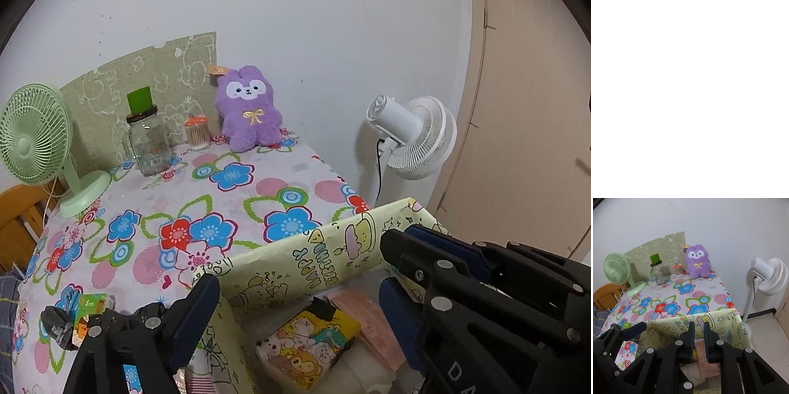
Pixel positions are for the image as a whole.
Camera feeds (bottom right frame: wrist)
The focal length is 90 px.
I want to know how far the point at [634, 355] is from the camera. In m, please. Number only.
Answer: 0.210
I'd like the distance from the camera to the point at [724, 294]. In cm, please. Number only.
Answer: 36.1
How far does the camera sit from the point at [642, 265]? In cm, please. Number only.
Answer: 61.3
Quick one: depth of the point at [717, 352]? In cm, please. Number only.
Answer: 6.5
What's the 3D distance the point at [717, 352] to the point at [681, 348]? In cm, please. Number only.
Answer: 3.2
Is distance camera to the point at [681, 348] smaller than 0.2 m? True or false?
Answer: true
